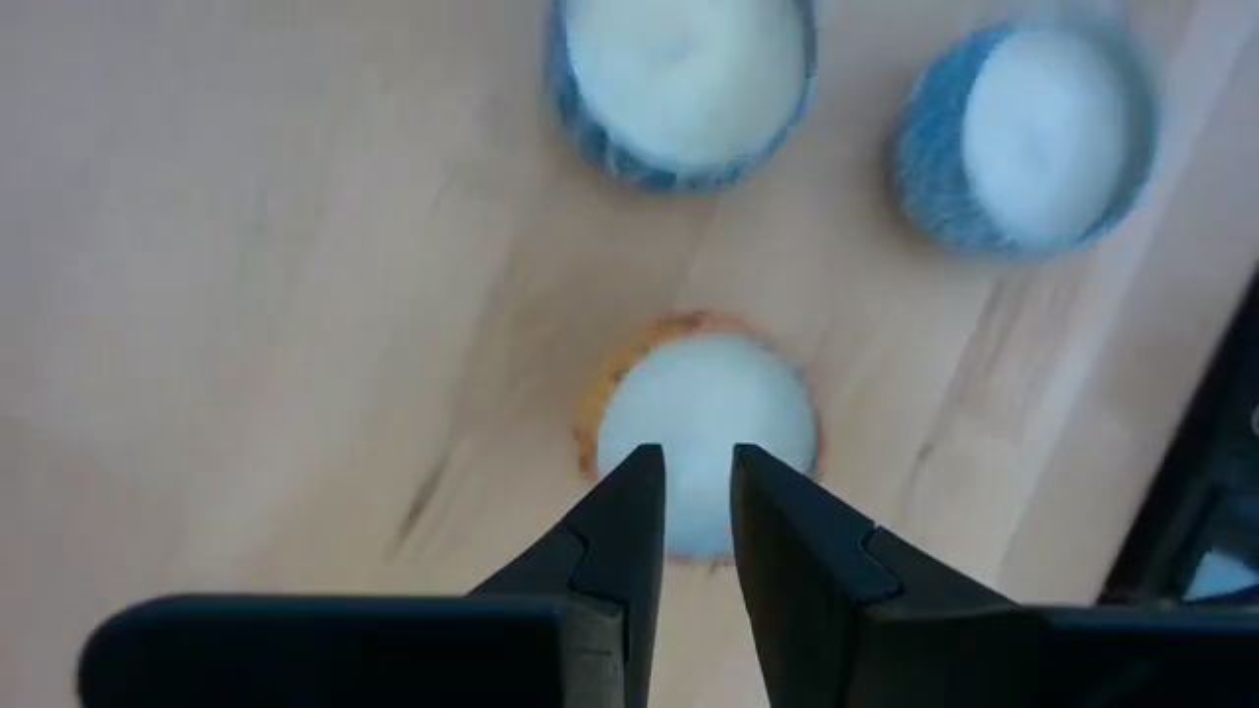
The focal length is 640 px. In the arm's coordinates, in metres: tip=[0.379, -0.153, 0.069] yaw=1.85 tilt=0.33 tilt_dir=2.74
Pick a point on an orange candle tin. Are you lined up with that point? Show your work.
Orange candle tin: at (703, 417)
Where the gripper would land: (649, 431)
Error right in the picture ≈ 0.012 m
Error up in the picture ≈ 0.003 m
Picture right, in the arm's axes = (cos(yaw), sin(yaw)) = (cos(1.85), sin(1.85)) = (-0.276, 0.961)
Picture up, in the arm's axes = (-sin(yaw), cos(yaw)) = (-0.961, -0.276)
Move = error right × picture right + error up × picture up = 0.012 × (-0.276, 0.961) + 0.003 × (-0.961, -0.276) = (-0.006, 0.011) m
Target = tip + move = (0.379, -0.153) + (-0.006, 0.011) = (0.373, -0.142) m
Distance to move = √((-0.006)² + 0.011²) = 0.013 m
Lined up (within 0.02 m)? 0.013 < 0.02, so yes
